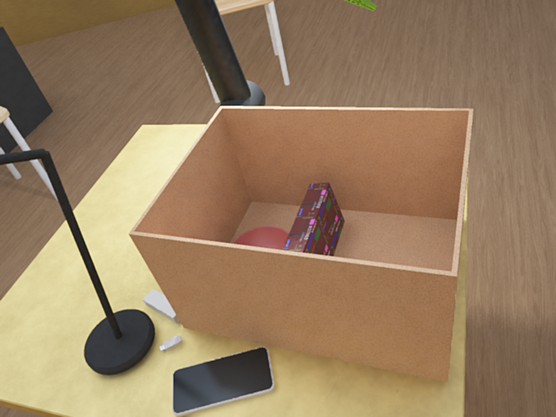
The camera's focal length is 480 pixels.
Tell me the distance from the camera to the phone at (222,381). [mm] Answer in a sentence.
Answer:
The camera is 676 millimeters from the phone at (222,381).
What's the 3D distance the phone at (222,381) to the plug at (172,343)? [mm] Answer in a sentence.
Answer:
The distance is about 111 millimeters.
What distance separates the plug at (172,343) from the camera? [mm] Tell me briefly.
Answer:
Looks like 739 millimeters.
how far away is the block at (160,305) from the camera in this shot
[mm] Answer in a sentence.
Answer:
It's 786 millimeters away.
